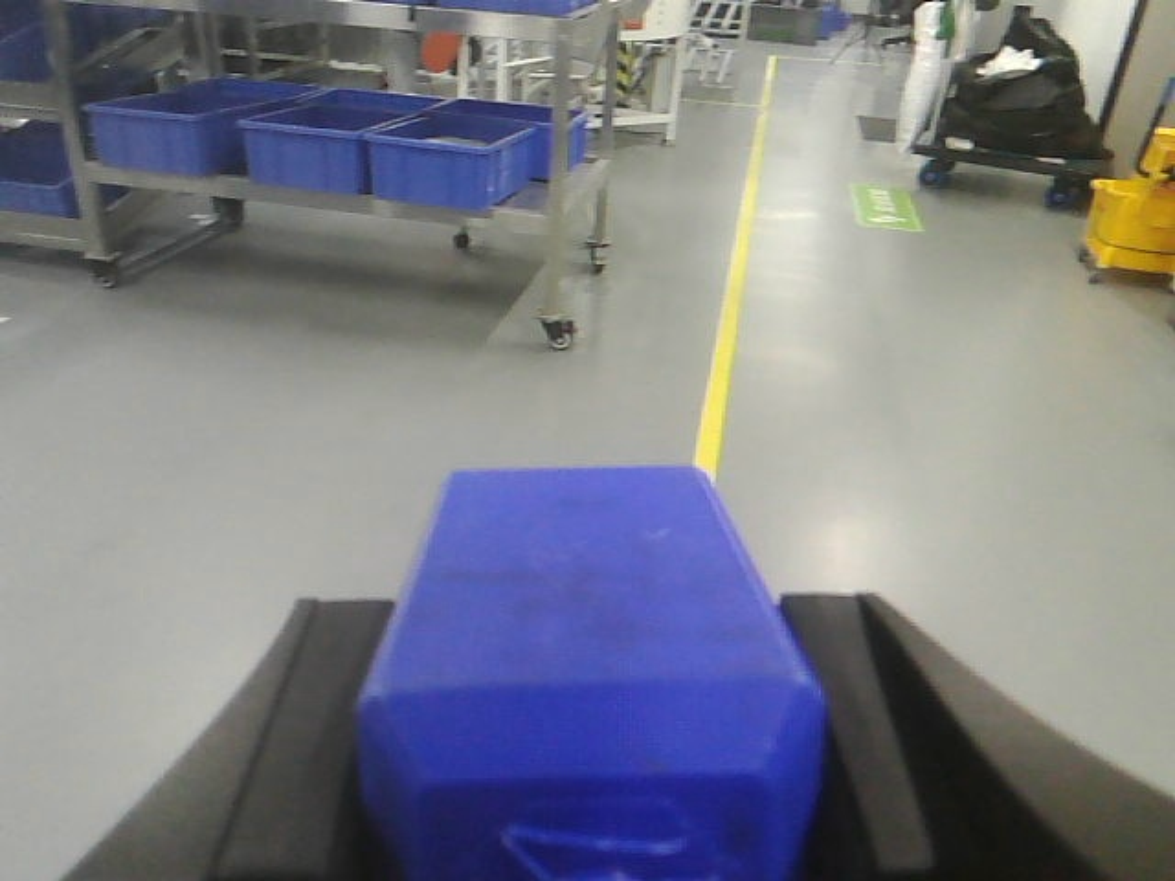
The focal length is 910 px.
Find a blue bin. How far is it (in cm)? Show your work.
Pixel: (593, 702)
Edges: (369, 674), (812, 674)
Span in pixels = 812 − 369 = 443 px
True span ≈ 3.9 cm
Distance from the camera = focal length × true span ÷ span in pixels = 910 × 3.9 ÷ 443 = 8.0 cm
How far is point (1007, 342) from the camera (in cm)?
283.5
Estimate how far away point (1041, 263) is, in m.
3.533
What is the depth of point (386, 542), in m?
1.794
